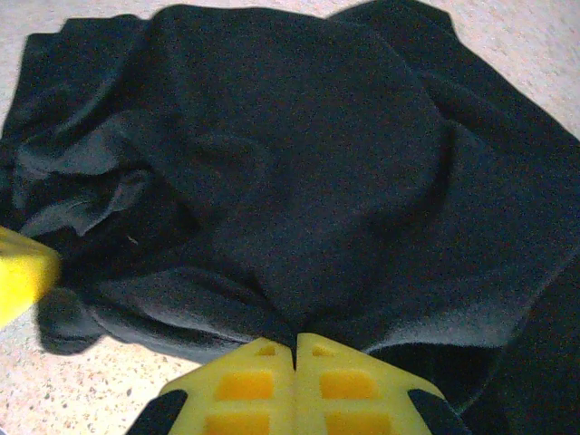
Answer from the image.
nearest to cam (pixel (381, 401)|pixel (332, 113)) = Pixel (381, 401)
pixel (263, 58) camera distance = 23 centimeters
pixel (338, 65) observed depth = 21 centimeters
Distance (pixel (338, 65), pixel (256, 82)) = 5 centimeters
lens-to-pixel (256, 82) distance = 22 centimeters
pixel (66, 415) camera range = 23 centimeters
